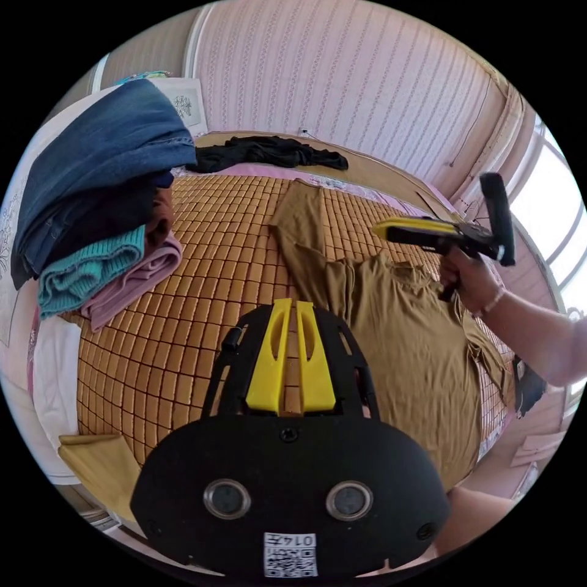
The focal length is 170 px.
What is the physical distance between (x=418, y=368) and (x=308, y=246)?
0.30 meters

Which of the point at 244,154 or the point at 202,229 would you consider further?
the point at 244,154

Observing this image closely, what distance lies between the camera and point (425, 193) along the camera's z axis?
83.5cm

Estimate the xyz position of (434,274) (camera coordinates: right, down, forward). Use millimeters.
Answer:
(385, -67, 383)

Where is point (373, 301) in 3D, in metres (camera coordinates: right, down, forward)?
(0.139, 0.004, 0.286)

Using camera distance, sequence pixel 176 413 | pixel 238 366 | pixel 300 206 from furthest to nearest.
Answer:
pixel 300 206 → pixel 176 413 → pixel 238 366

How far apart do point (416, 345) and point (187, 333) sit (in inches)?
14.65

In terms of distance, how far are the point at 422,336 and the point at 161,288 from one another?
18.49 inches

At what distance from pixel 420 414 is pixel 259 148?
872 millimetres

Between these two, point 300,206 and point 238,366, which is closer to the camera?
point 238,366

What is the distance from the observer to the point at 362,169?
2.412 feet

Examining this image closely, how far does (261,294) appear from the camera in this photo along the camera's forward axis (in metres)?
0.25

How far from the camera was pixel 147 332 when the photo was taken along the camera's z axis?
0.19 m

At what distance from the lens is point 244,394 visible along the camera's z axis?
0.203ft

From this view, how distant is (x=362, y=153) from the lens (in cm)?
101.6

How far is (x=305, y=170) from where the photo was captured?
0.55 m

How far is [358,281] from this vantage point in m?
0.29

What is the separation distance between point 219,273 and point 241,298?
0.06m

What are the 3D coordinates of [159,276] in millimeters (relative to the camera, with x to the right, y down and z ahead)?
(-220, -37, 225)

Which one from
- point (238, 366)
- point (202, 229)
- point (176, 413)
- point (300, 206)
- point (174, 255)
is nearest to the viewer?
point (238, 366)

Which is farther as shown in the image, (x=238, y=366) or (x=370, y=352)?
(x=370, y=352)

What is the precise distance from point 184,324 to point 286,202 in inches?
13.78

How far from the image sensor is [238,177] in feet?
1.43
